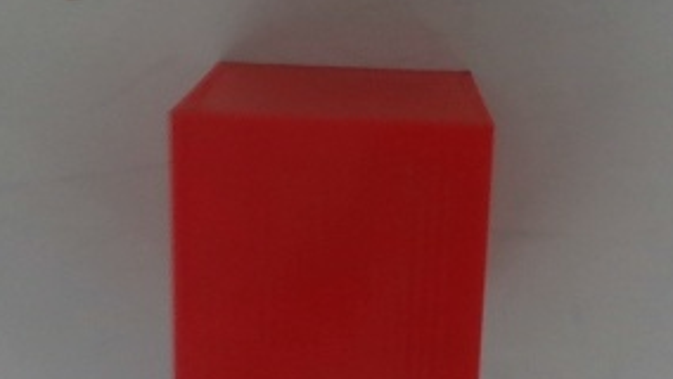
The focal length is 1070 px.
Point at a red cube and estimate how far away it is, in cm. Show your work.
Location: (332, 159)
Endpoints: (174, 235), (484, 246)
Size in the image = √((484 − 174)² + (246 − 235)²) = 310 px
Actual size ≈ 4.7 cm
Depth = focal length × actual size ÷ size in the image = 1070 × 4.7 ÷ 310 = 16.2 cm
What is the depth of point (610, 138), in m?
0.208
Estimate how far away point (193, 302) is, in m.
0.164
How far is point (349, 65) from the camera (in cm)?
20.5
